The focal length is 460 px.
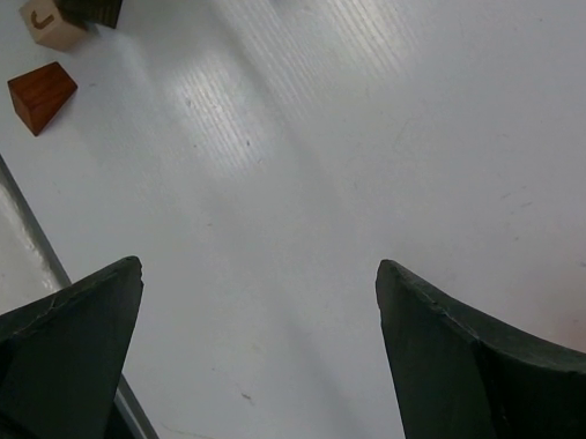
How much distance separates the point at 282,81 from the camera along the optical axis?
12.51 inches

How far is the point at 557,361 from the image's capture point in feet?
0.233

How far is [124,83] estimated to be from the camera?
0.344m

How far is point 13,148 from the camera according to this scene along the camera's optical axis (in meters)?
0.373

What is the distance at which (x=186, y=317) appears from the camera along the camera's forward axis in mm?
357

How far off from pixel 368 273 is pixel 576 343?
139 mm

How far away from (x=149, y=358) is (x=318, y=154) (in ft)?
0.707

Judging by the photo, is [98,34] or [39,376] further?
[98,34]

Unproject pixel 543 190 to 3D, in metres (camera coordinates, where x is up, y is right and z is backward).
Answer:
(0.019, 0.158, -0.292)

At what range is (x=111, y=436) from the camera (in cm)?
37.4

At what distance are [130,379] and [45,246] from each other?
134 millimetres

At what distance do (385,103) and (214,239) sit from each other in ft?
0.517

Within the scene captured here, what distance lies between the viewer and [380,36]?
0.300 metres

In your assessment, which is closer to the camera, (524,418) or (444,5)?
(524,418)

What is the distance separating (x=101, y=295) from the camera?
0.114m

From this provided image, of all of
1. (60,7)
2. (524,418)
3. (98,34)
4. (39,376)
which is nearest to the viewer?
(524,418)

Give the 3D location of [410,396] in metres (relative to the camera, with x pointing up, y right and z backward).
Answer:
(-0.044, 0.029, -0.114)

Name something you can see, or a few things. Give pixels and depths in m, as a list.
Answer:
- wedge (42, 96): 0.340 m
- tan cube (53, 19): 0.318 m
